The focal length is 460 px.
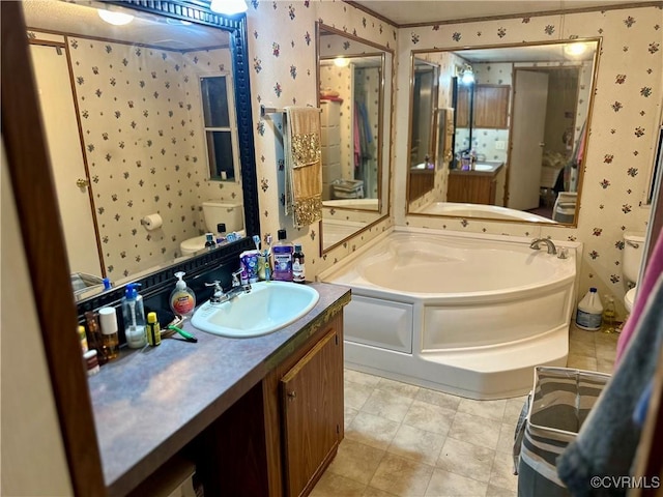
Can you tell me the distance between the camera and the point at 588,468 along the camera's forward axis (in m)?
0.74

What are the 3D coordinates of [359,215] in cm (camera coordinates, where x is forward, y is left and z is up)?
(346, -21, 25)

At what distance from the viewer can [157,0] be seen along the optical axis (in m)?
1.61

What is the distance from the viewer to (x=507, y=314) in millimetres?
2756

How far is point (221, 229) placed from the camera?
6.75ft

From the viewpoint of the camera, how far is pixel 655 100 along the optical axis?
3.04m

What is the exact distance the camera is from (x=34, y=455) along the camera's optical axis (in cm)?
74

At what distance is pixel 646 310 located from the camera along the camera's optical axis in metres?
0.73

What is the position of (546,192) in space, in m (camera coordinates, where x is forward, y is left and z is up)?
(3.58, -1.67, 0.44)

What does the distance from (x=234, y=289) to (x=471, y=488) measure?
4.45ft

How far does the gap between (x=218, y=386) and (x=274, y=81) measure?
152 cm

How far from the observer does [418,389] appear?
2756 millimetres

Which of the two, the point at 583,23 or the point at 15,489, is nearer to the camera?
the point at 15,489

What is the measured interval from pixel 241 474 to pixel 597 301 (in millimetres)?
2873

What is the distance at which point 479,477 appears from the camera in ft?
6.81

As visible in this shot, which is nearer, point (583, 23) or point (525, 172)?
point (583, 23)

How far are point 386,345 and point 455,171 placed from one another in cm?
186

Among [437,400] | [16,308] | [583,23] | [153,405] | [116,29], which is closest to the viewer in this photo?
[16,308]

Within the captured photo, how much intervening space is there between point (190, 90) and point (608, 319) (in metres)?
3.29

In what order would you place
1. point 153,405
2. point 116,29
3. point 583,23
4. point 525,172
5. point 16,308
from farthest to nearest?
point 525,172, point 583,23, point 116,29, point 153,405, point 16,308

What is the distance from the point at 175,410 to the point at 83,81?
41.7 inches

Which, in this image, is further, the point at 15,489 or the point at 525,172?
the point at 525,172

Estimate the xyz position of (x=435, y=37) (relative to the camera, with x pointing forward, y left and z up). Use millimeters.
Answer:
(3525, -796, 1613)
